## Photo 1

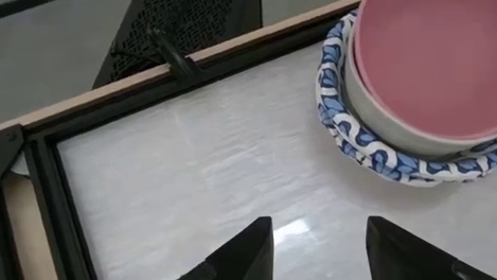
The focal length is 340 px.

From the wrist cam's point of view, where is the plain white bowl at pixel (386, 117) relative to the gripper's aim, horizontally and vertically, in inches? 2.4 inches right; 0.3 inches up
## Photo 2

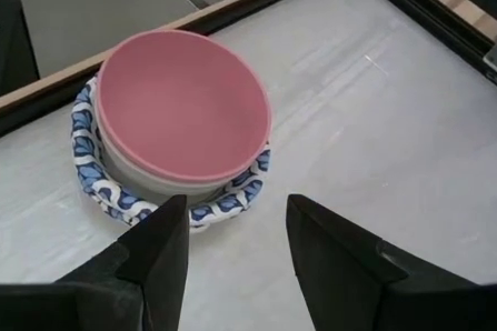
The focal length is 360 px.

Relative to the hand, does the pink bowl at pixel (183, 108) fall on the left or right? left
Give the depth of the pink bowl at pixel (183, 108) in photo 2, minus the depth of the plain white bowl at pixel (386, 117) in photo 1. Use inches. 3.2 inches
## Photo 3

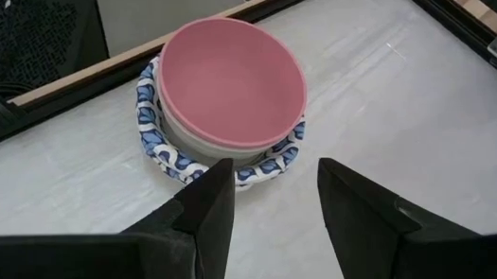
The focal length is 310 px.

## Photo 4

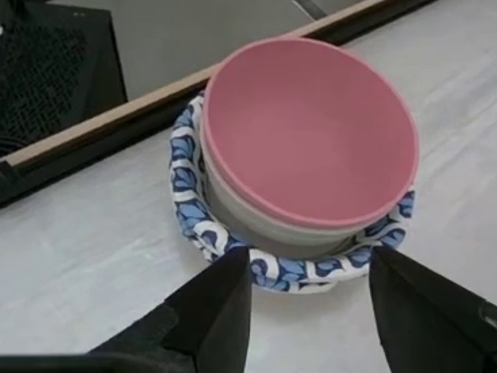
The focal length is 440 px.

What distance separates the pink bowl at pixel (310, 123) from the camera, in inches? 12.8 inches
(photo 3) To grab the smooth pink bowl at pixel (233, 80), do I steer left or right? left
